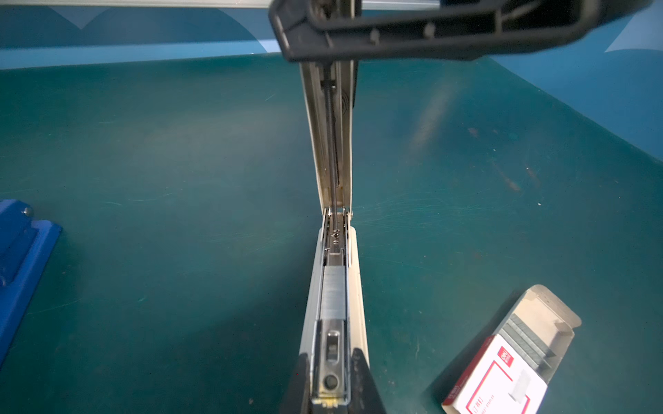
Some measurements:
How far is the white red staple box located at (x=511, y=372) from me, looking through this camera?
15.5 cm
